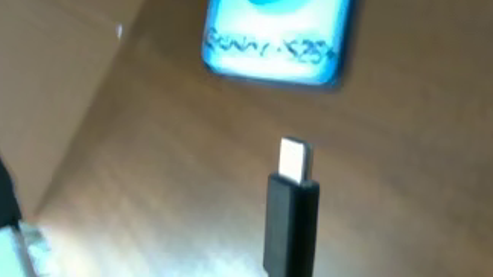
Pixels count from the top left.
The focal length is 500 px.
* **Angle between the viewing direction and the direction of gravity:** 50 deg
